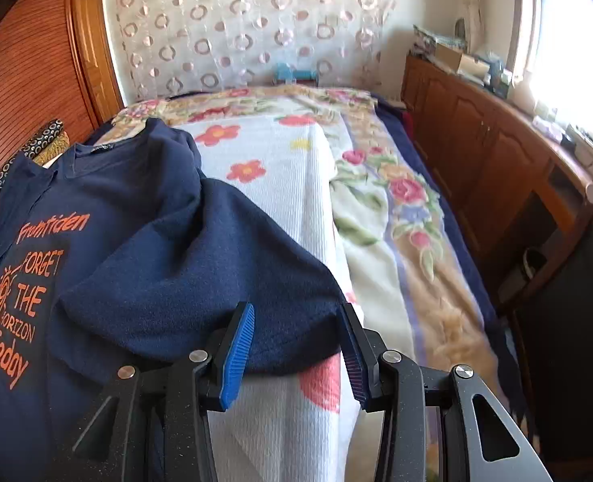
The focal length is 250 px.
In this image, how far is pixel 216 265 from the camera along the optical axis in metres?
0.120

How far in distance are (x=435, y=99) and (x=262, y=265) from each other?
161.0 cm

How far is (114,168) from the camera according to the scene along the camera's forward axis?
0.617 feet

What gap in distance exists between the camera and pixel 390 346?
30.0 cm

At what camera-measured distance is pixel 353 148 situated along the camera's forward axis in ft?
2.164

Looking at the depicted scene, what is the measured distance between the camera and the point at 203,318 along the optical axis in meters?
0.103

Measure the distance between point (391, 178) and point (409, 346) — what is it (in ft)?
1.333

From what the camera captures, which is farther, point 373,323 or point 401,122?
point 401,122

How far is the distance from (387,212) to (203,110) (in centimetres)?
88.2

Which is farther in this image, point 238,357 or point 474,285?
point 474,285

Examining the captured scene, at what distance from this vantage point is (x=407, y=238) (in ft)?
1.407

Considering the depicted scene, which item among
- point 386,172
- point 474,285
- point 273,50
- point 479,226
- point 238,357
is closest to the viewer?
point 238,357

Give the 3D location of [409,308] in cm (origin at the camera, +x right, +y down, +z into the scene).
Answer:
(17.0, 9.9, 33.8)

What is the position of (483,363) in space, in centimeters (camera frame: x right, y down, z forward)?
(27.9, 17.9, 26.1)

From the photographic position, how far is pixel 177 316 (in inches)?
4.03

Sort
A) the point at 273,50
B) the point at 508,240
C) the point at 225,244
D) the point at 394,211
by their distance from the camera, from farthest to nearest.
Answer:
the point at 273,50 → the point at 508,240 → the point at 394,211 → the point at 225,244

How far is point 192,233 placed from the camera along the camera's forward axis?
0.142 m

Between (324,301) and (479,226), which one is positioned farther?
(479,226)

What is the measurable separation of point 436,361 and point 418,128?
1.649 m

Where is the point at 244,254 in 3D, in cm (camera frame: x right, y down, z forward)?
(-2.8, 0.7, 13.0)

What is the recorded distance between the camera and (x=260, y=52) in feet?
4.773

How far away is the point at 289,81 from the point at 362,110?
882mm
